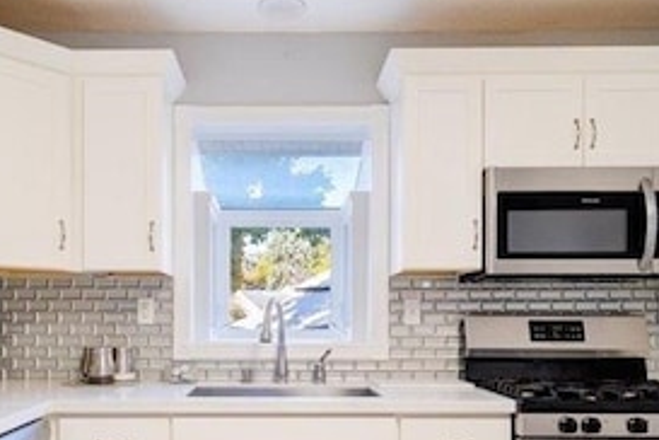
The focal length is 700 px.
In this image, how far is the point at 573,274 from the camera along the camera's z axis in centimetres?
280

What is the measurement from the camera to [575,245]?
9.15 ft

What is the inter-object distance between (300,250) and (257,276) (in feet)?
0.76

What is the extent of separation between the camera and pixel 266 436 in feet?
7.68

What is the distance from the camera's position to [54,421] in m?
2.28

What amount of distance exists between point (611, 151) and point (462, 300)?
0.82m

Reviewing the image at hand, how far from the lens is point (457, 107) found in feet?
9.35

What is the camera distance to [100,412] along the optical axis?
230 cm

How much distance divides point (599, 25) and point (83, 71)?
7.04 feet

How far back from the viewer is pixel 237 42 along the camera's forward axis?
3.15 meters

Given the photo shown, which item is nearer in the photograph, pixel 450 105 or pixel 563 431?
pixel 563 431

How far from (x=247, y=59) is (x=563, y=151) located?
1356mm

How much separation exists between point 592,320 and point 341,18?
1635 mm

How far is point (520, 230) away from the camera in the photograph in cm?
279

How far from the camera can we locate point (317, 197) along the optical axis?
3.23 m

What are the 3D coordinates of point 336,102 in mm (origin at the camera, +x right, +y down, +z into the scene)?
(20, -482, 3144)

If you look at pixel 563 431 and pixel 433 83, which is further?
pixel 433 83

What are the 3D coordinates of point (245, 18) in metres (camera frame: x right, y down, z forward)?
(-0.35, -0.80, 3.00)

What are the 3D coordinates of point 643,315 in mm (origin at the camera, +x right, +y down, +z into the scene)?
(1332, 424, 3082)

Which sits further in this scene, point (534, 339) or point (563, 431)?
point (534, 339)

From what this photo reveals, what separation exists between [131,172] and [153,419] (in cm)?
96
